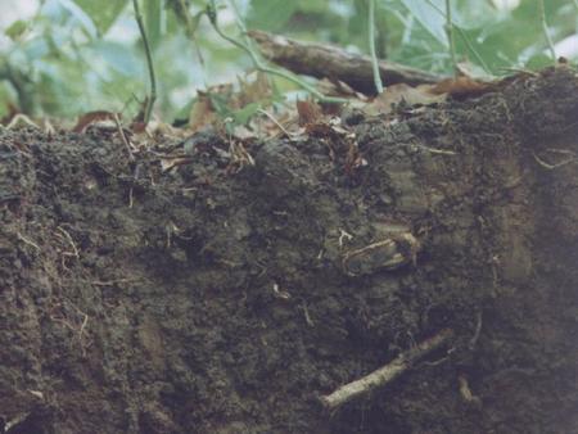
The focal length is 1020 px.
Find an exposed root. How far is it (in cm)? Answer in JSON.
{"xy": [385, 371], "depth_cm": 53.3}
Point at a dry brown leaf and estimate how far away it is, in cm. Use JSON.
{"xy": [93, 120], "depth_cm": 63.4}
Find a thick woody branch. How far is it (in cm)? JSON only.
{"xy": [335, 64], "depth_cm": 68.7}
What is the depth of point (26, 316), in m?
0.499
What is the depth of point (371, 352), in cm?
54.1
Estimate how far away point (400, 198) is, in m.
0.540
